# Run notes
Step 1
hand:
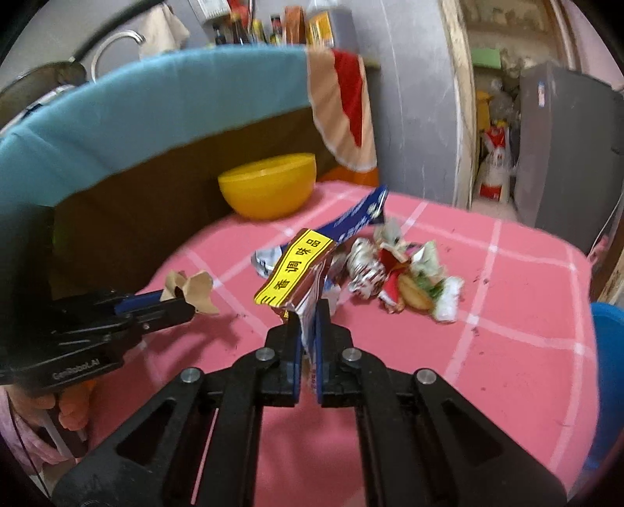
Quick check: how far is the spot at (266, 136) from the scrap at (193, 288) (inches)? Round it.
11 inches

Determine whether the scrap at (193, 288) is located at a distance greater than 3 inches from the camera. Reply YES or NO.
YES

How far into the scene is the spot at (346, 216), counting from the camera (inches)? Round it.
9 inches

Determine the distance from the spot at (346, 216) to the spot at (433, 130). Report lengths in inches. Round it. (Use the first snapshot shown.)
20 inches

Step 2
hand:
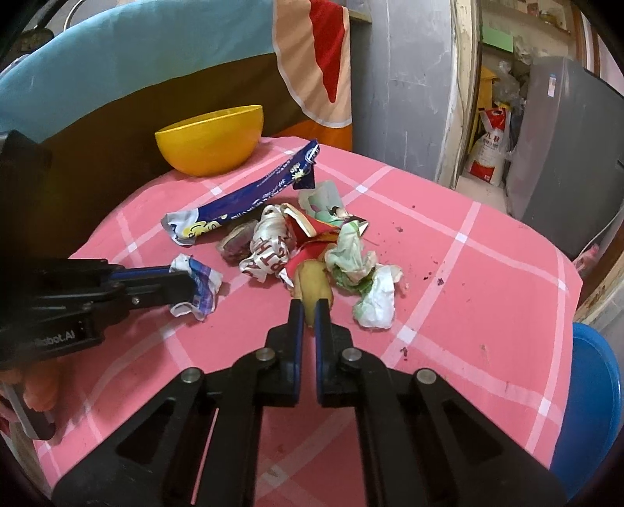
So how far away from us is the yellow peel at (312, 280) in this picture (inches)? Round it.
5 inches

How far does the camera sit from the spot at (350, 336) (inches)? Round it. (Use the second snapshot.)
4 inches

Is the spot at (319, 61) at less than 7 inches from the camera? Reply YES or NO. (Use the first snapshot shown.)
NO

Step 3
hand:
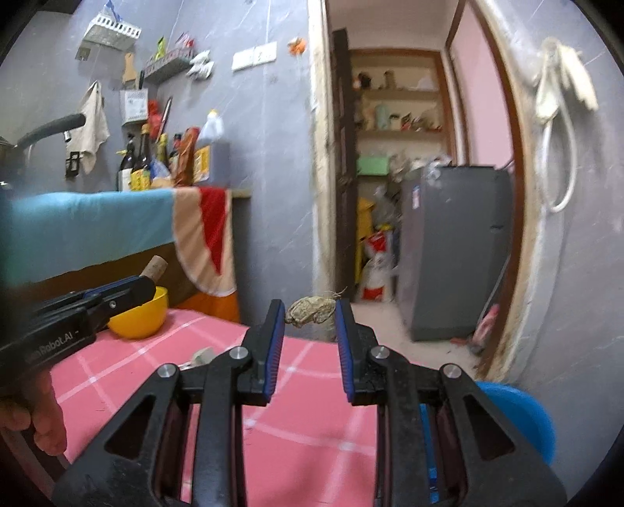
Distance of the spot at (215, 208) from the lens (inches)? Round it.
22 inches

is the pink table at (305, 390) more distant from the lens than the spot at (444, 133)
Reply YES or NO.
NO

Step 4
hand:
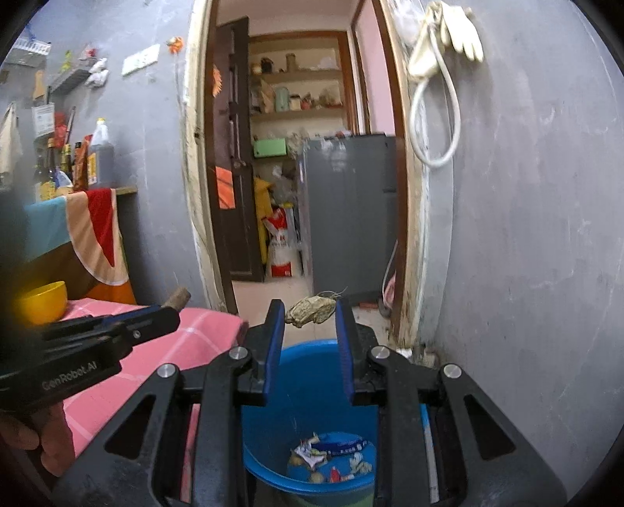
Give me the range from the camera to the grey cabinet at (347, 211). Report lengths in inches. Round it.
42 inches

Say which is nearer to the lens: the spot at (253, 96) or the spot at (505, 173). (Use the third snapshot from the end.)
the spot at (253, 96)

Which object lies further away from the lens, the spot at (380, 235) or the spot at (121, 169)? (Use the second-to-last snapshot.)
the spot at (380, 235)

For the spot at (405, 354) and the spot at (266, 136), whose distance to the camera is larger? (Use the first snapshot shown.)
the spot at (266, 136)

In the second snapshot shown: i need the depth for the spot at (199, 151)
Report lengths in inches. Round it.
8 inches

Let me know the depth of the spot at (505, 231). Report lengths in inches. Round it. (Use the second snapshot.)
6 inches

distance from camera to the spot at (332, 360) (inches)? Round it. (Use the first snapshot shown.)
3 inches

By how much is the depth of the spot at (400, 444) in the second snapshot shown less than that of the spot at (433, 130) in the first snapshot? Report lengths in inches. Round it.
19 inches

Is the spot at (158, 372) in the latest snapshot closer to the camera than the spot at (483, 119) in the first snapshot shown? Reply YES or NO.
YES

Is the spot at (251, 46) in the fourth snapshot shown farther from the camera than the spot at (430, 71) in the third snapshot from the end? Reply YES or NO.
YES

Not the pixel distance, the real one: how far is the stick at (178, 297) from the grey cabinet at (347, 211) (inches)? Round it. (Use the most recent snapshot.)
38 inches

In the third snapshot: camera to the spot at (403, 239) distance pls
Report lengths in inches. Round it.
52 inches

